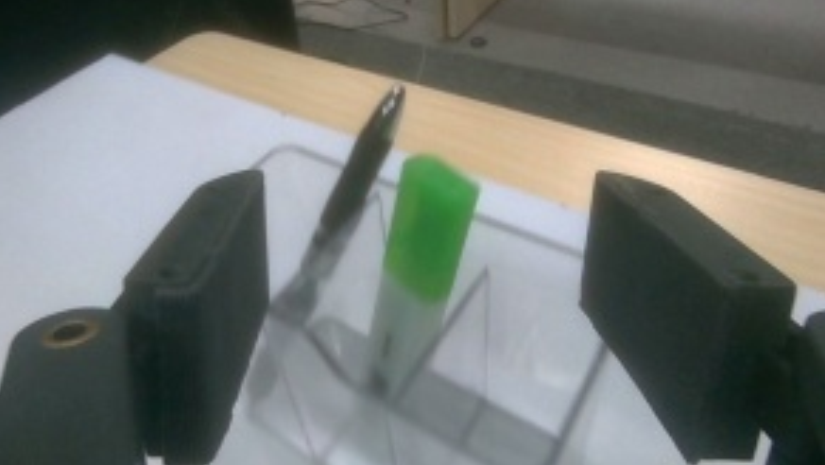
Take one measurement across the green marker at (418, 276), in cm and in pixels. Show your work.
Real size ≈ 2.2 cm
Edge pixels: (384, 269), (451, 284)
Apparent size = √((451 - 384)² + (284 - 269)²) = 69 px
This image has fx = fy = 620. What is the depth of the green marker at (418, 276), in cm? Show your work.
Depth = focal length × real size / apparent size = 620 × 2.2 / 69 = 19.8 cm
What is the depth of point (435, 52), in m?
1.80
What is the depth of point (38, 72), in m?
1.21
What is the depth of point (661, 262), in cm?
8.1
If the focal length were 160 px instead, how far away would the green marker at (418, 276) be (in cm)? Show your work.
Depth = focal length × real size / apparent size = 160 × 2.2 / 69 = 5.1 cm
